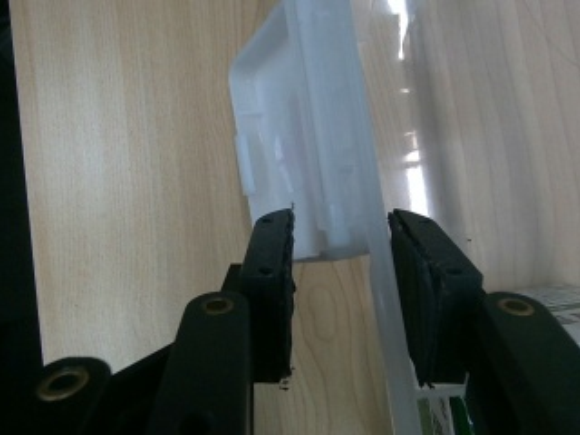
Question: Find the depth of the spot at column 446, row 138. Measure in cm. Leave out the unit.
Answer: 17.5

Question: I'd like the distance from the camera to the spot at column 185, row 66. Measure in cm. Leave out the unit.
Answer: 18.8

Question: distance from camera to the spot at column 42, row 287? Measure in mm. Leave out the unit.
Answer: 188

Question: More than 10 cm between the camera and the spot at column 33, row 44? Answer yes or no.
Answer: yes

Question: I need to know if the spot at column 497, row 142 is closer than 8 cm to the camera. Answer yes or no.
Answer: no

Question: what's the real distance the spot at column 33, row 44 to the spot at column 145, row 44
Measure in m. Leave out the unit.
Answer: 0.055

